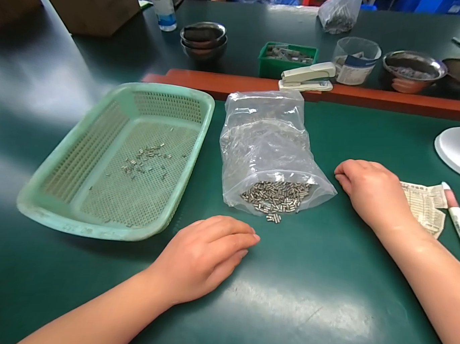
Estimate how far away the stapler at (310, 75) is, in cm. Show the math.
Endpoints: (280, 75), (335, 75)
True size ≈ 12.5 cm
Size in the image = 335 - 280 = 55 px
Focal length ≈ 200 px
Depth = focal length * true size / size in the image = 200 * 12.5 / 55 = 45.5 cm
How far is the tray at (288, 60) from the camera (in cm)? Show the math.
Endpoints: (259, 55), (316, 61)
True size ≈ 15.7 cm
Size in the image = sqrt((316 - 259)^2 + (61 - 55)^2) = 57 px
Depth = focal length * true size / size in the image = 200 * 15.7 / 57 = 55.1 cm
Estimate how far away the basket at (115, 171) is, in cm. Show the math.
Endpoints: (145, 83), (87, 237)
True size ≈ 28.8 cm
Size in the image = sqrt((145 - 87)^2 + (237 - 83)^2) = 165 px
Depth = focal length * true size / size in the image = 200 * 28.8 / 165 = 34.9 cm
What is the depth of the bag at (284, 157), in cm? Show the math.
Endpoints: (278, 90), (278, 222)
True size ≈ 24.0 cm
Size in the image = 222 - 90 = 132 px
Depth = focal length * true size / size in the image = 200 * 24.0 / 132 = 36.4 cm
